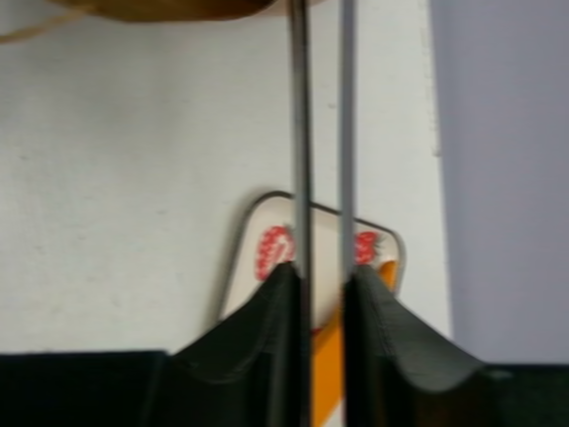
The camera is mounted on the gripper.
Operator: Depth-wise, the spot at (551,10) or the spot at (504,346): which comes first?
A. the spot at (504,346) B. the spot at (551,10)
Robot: B
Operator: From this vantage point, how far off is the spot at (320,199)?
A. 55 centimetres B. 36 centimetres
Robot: A
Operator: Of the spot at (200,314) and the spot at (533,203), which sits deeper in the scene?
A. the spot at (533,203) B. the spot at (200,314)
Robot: A
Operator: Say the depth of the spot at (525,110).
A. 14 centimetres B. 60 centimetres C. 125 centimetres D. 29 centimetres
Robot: B
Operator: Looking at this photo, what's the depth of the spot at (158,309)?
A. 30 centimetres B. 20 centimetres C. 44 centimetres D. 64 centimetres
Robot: C
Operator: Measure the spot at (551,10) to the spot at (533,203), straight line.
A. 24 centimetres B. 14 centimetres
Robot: A
